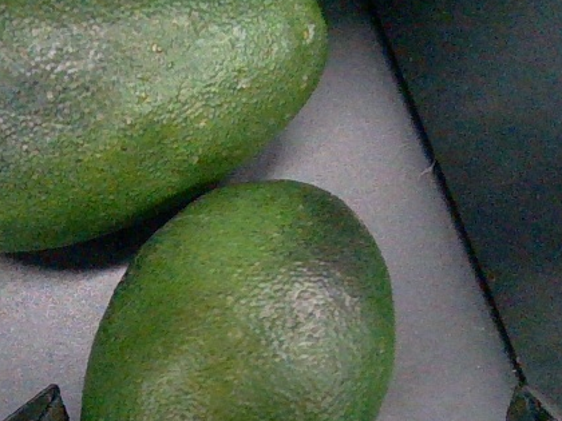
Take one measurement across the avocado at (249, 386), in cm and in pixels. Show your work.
True size ≈ 5.5 cm
Endpoints: (84, 386), (386, 386)
Apparent size = 386 - 84 = 302 px
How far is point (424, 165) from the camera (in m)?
0.146
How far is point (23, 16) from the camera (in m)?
0.084
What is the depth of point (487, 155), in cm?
12.8
